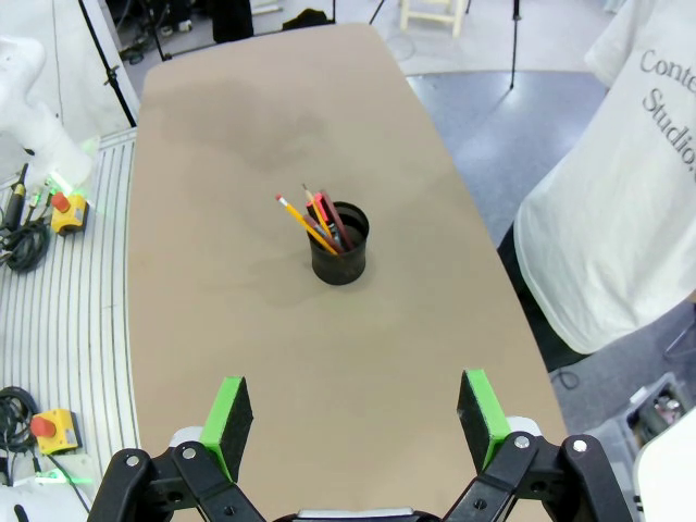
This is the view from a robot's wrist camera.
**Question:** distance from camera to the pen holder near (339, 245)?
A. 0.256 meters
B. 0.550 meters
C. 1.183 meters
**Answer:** B

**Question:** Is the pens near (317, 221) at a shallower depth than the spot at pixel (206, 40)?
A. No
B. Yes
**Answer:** B

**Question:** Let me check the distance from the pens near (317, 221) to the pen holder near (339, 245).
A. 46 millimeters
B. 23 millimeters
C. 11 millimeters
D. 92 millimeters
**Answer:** A

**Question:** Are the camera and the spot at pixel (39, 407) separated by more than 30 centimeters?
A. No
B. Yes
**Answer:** B

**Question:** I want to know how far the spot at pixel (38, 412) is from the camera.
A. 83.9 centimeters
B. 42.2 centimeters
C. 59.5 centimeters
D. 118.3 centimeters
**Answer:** C

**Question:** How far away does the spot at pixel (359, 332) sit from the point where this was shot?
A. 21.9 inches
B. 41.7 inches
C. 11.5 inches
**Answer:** A

